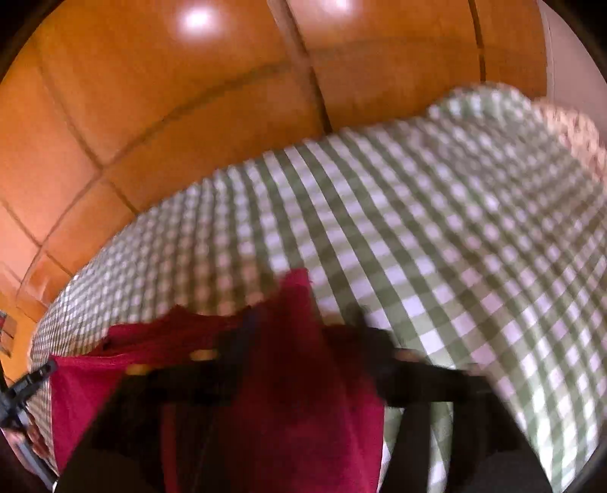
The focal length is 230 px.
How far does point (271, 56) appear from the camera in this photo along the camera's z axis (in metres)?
0.238

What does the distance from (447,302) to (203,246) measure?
246 millimetres

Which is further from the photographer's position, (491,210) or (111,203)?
(111,203)

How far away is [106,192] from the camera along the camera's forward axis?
315mm

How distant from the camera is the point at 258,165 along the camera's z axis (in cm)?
28.8

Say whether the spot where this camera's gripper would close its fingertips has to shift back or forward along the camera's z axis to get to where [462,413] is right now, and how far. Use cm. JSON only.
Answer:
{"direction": "back", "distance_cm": 8.2}

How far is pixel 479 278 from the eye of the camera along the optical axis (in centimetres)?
13.9

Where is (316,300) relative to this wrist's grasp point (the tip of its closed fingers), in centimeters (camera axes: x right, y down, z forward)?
(0.9, 0.0, 4.5)

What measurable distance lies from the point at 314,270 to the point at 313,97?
0.899 feet

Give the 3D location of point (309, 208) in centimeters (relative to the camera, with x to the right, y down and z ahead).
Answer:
(0.6, -4.4, 23.0)

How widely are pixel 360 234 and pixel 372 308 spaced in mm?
69

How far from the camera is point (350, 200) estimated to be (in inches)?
8.74

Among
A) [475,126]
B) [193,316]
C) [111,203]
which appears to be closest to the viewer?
[193,316]

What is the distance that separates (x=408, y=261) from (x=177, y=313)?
21.2cm

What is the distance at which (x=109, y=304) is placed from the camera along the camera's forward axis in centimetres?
25.2

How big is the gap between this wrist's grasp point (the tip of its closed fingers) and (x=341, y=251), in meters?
0.081

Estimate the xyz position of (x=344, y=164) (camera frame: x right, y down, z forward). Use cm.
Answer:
(4.7, -10.0, 24.8)

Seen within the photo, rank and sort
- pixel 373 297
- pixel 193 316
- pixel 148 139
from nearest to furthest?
pixel 373 297 → pixel 193 316 → pixel 148 139

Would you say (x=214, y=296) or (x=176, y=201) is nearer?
(x=214, y=296)

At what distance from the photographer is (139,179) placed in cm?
32.3

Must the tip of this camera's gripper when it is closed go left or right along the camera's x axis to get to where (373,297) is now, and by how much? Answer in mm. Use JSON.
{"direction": "right", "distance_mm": 50}

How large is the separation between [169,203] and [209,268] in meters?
0.198

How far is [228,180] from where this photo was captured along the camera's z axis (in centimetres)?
30.5

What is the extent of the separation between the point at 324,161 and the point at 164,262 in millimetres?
233

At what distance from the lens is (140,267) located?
0.884ft

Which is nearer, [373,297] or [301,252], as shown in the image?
[373,297]

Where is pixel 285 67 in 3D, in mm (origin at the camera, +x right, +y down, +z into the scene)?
(-26, -266, 255)
